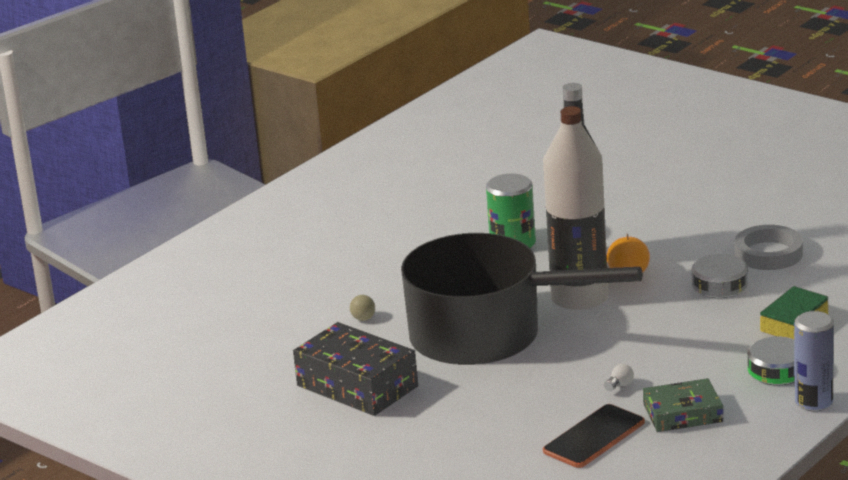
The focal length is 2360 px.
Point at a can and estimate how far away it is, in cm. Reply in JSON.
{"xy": [772, 360], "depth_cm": 333.1}
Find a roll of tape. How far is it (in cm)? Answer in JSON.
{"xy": [769, 257], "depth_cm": 362.3}
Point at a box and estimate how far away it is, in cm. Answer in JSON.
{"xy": [356, 368], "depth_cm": 334.3}
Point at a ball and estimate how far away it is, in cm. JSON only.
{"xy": [362, 307], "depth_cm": 356.4}
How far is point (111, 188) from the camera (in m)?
4.778
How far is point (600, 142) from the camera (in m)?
4.075
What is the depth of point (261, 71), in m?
4.914
